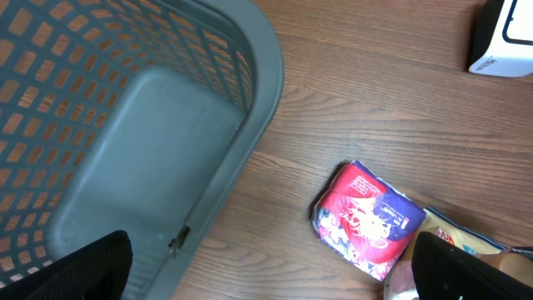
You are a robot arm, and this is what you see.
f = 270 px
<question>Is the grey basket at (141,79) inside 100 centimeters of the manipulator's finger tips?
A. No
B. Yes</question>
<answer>B.</answer>
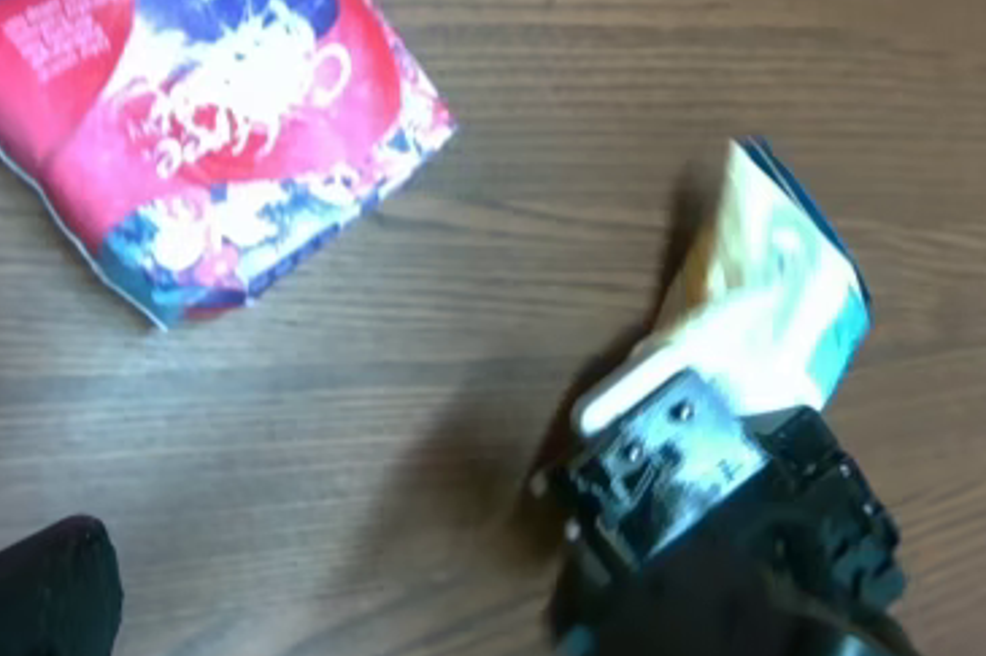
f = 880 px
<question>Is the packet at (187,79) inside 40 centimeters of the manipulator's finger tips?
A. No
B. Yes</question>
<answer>B.</answer>
